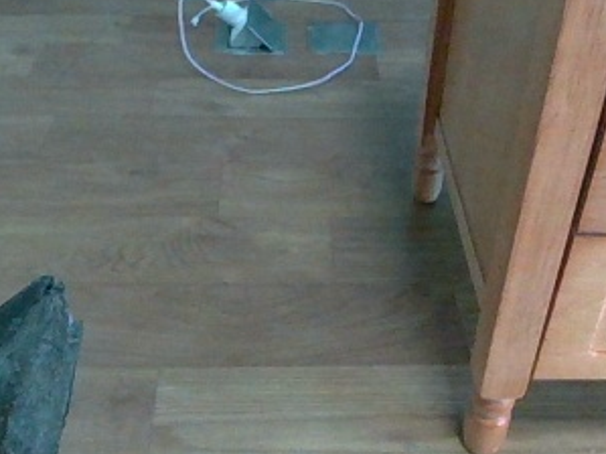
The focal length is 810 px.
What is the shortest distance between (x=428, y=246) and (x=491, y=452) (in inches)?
11.28

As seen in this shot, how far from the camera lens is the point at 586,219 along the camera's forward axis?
21.08 inches

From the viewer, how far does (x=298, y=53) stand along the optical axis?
1.333 meters

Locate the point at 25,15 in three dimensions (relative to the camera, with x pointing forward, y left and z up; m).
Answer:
(1.437, 0.501, 0.382)

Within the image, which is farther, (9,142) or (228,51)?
(228,51)

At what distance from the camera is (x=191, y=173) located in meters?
1.064

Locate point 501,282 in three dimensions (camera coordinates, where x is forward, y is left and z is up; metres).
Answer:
(0.587, -0.143, -0.039)

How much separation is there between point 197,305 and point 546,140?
1.591 ft

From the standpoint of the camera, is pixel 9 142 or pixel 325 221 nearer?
pixel 325 221

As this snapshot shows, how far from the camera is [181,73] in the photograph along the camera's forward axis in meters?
1.272

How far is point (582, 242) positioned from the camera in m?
0.549

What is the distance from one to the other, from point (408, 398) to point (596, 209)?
0.318 m

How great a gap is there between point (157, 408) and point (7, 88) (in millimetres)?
674

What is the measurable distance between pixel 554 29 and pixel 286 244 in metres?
0.544

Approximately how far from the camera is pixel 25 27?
1.399 metres

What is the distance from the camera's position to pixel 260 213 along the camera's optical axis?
997 mm

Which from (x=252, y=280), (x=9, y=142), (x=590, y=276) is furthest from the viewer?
(x=9, y=142)

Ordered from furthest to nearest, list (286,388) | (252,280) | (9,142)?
(9,142), (252,280), (286,388)

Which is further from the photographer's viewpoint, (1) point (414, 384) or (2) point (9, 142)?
(2) point (9, 142)

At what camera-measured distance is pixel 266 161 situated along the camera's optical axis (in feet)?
3.564

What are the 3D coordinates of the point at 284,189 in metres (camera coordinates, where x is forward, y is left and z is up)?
(1.038, 0.023, 0.049)

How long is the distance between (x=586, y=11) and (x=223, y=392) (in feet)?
1.655

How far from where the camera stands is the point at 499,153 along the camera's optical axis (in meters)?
0.593
